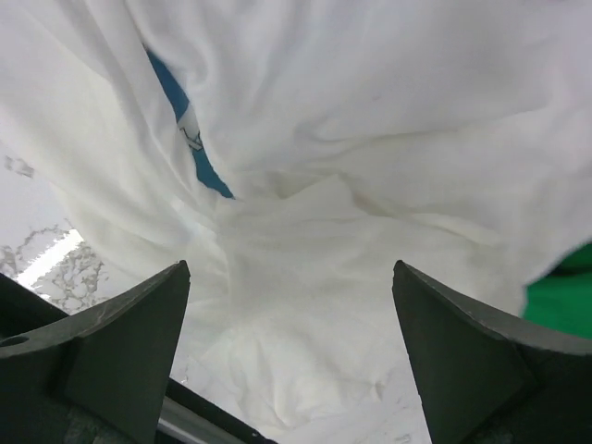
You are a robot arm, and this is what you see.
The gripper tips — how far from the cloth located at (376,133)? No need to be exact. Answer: 8 cm.
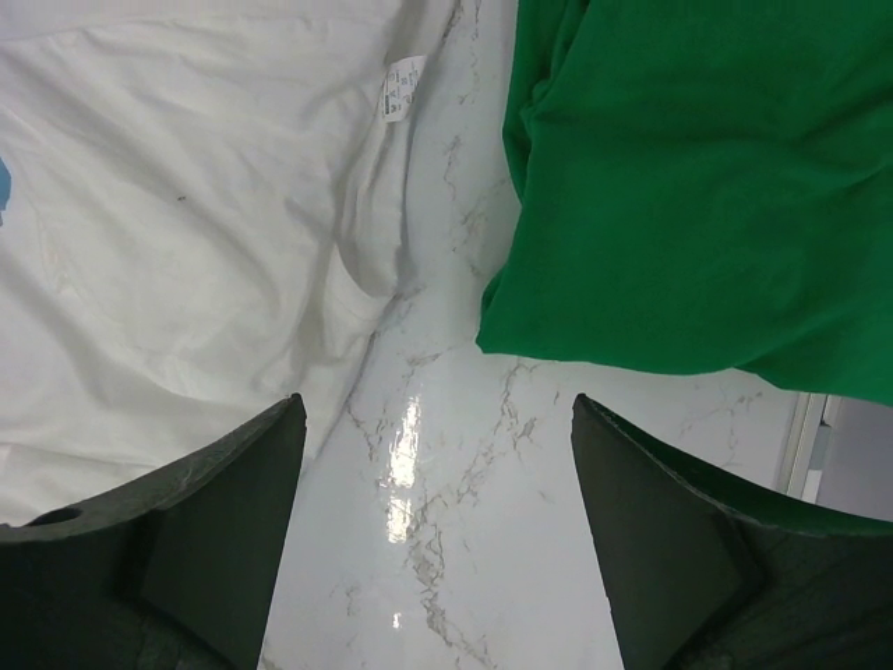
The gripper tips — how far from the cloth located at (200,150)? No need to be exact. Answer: 17 cm.
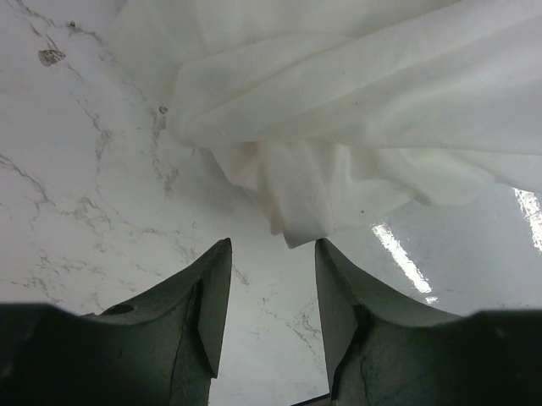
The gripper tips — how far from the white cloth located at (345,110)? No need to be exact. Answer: 7 cm.
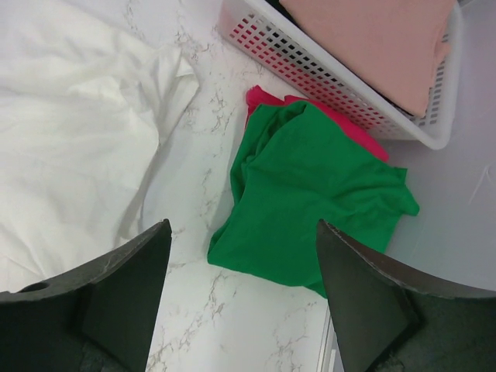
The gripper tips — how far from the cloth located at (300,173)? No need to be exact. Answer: 20 cm.
